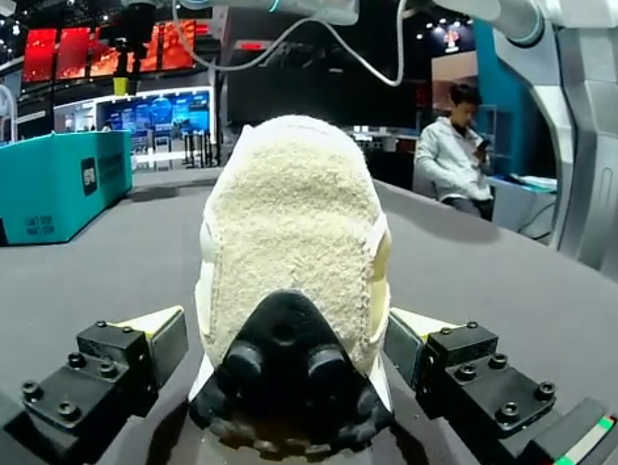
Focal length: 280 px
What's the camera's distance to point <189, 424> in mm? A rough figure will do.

~97 millimetres.

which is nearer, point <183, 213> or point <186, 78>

Point <183, 213>.

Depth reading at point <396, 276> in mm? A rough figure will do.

~236 millimetres.

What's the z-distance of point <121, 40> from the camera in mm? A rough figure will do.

~327 millimetres.

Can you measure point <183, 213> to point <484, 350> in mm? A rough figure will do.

~412 millimetres.

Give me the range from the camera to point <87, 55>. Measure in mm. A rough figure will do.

~3063 millimetres.

